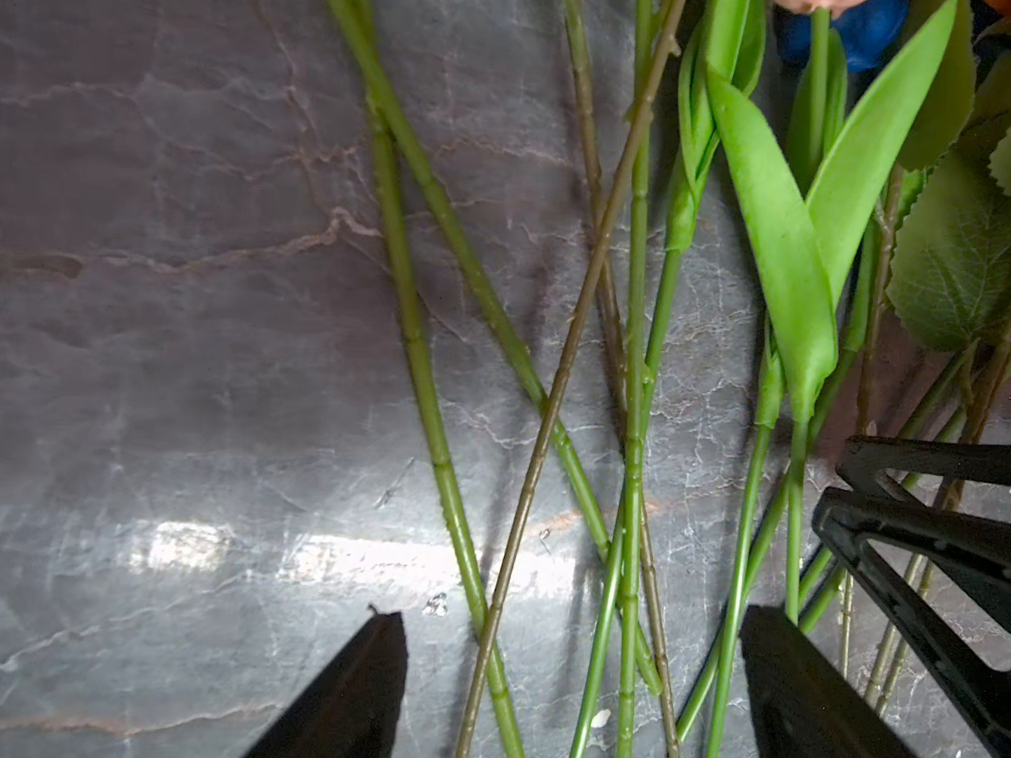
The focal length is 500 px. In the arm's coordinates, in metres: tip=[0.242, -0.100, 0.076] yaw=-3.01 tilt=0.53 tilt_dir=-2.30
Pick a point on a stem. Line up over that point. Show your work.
Stem: pixel (642, 108)
Where the gripper would land: (489, 497)
Gap right in the picture ≈ 0.040 m
Gap up in the picture ≈ 0.107 m
Picture right, in the arm's axes = (cos(yaw), sin(yaw)) = (cos(-3.01), sin(-3.01)) = (-0.991, -0.131)
Picture up, in the arm's axes = (-sin(yaw), cos(yaw)) = (0.131, -0.991)
Move = gap right × picture right + gap up × picture up = 0.040 × (-0.991, -0.131) + 0.107 × (0.131, -0.991) = (-0.026, -0.111) m
Target = tip + move = (0.242, -0.100) + (-0.026, -0.111) = (0.216, -0.211) m
Distance to move = √((-0.026)² + (-0.111)²) = 0.114 m
Lined up before moving (within 0.02 m)? 0.114 ≥ 0.02, so no
